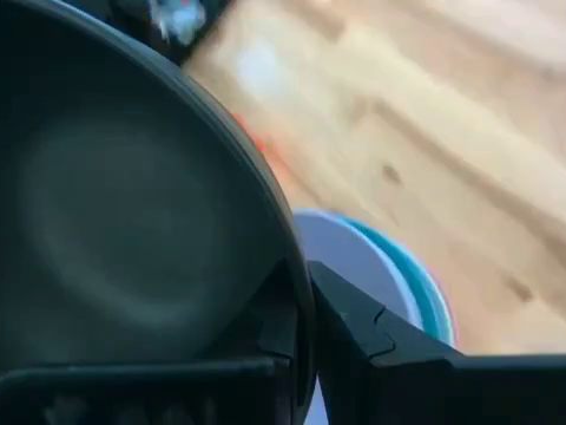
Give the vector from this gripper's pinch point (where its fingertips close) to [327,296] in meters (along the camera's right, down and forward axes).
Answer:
(0.002, 0.000, -0.026)

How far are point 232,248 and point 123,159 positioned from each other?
4.6 cm

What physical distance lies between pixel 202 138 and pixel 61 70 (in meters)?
0.044

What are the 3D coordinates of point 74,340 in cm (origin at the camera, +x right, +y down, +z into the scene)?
(-7.7, 4.8, 14.0)

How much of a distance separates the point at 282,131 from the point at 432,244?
0.213 metres

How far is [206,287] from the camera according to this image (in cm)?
13.3

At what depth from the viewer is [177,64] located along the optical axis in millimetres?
581

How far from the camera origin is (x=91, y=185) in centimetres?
12.9

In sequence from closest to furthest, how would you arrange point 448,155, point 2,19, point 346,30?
point 2,19 < point 448,155 < point 346,30

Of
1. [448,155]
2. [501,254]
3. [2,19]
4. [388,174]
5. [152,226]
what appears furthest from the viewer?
[388,174]

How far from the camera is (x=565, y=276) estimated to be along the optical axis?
0.281 meters

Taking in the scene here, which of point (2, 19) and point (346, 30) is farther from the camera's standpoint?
point (346, 30)

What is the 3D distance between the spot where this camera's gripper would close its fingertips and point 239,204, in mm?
30

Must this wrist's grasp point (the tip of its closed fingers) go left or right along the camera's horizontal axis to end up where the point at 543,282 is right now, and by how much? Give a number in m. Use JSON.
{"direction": "right", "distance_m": 0.185}

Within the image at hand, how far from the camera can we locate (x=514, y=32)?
33.9cm

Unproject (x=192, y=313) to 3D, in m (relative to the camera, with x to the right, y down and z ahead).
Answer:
(-0.032, 0.036, 0.136)

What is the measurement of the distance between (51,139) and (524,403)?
0.137m

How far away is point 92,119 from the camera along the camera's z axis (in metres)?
0.117

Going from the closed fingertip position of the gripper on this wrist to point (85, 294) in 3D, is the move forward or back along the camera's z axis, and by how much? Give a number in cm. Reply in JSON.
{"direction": "forward", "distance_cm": 3.3}

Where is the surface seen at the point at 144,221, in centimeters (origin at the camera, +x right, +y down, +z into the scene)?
(-4.8, 0.3, 13.1)

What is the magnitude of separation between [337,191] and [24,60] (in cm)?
31.8

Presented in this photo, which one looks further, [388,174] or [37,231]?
[388,174]

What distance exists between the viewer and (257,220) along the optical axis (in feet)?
0.370

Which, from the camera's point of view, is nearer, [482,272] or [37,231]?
[37,231]

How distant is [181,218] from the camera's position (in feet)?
0.420

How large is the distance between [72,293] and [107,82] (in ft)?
0.267

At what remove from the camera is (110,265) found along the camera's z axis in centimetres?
13.9
